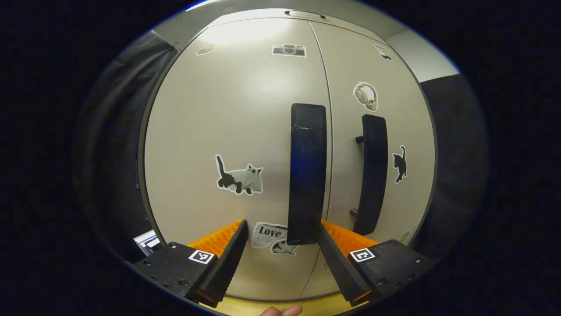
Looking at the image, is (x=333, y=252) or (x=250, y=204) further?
(x=250, y=204)

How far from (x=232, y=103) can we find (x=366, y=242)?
0.203 metres

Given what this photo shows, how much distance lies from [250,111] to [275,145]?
0.052m

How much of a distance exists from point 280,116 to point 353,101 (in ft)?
0.333

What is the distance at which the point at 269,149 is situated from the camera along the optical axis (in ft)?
0.474

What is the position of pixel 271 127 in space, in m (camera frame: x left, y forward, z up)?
(0.008, 0.144, 0.039)

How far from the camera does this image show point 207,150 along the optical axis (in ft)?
0.463

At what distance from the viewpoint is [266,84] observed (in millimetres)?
144

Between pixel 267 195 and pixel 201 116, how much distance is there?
13.0 cm

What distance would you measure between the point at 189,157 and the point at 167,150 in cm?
4.3

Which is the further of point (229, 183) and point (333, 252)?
point (229, 183)

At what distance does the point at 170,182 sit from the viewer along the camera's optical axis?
14.0 cm

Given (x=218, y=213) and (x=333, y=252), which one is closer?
(x=333, y=252)

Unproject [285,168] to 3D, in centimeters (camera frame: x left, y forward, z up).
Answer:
(-0.6, 14.5, -1.0)

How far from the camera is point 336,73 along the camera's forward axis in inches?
5.79

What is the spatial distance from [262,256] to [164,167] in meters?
0.190

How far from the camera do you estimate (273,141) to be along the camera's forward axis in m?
0.145

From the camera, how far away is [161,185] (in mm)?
141

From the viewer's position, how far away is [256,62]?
5.61 inches

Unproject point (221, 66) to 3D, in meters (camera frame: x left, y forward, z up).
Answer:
(0.080, 0.140, 0.149)

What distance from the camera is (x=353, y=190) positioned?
0.151 metres
